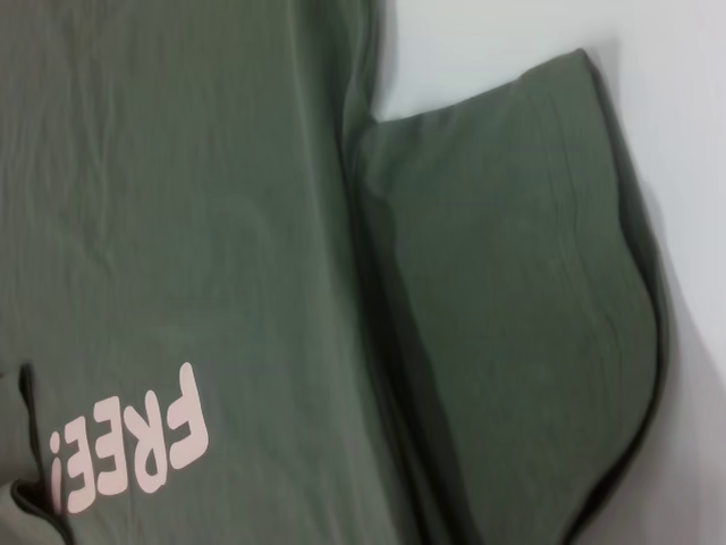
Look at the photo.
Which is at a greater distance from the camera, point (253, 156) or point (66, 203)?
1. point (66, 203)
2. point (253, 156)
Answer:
1
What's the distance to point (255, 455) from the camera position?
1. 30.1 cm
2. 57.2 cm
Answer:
1
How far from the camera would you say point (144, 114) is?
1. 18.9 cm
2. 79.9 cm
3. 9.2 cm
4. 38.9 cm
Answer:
4
